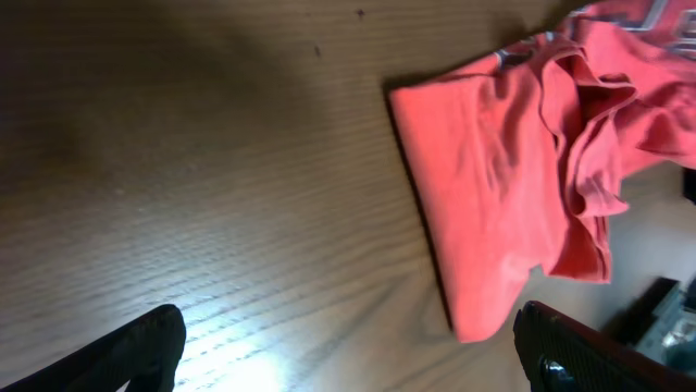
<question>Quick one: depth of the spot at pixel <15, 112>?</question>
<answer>I'd estimate 0.126 metres.</answer>
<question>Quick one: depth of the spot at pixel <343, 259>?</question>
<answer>I'd estimate 0.207 metres.</answer>
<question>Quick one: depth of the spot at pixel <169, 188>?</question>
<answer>I'd estimate 0.155 metres.</answer>
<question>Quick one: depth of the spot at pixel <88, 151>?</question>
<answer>I'd estimate 0.138 metres.</answer>
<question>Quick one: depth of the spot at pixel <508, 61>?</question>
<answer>I'd estimate 0.266 metres.</answer>
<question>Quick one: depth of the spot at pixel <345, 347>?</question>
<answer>I'd estimate 0.211 metres.</answer>
